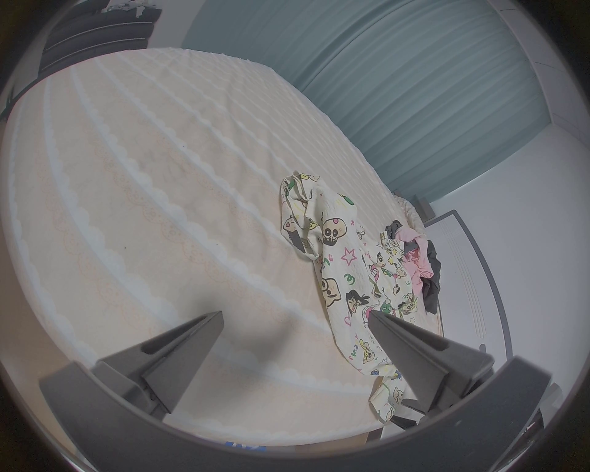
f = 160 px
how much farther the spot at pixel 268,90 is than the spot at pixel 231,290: 350 millimetres
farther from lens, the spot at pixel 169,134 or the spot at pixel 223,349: the spot at pixel 169,134
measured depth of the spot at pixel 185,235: 139 millimetres
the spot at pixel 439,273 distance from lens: 620 millimetres
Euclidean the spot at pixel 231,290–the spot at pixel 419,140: 1770 millimetres
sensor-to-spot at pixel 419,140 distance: 1071 millimetres
